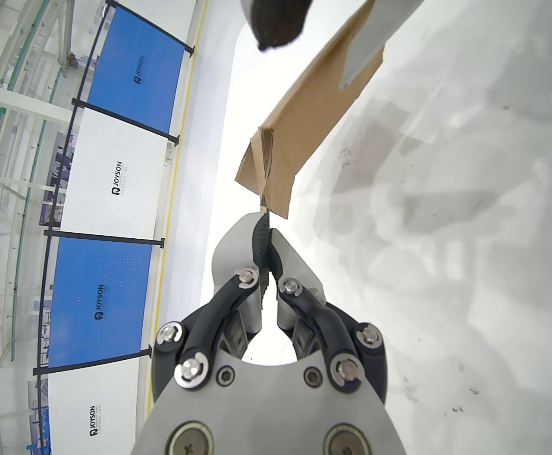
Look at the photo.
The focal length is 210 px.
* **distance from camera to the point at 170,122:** 102.2 in
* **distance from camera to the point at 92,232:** 82.5 in
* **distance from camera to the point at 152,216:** 97.3 in
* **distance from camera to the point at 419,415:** 6.4 in
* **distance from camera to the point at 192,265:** 75.3 in
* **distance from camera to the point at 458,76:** 6.6 in
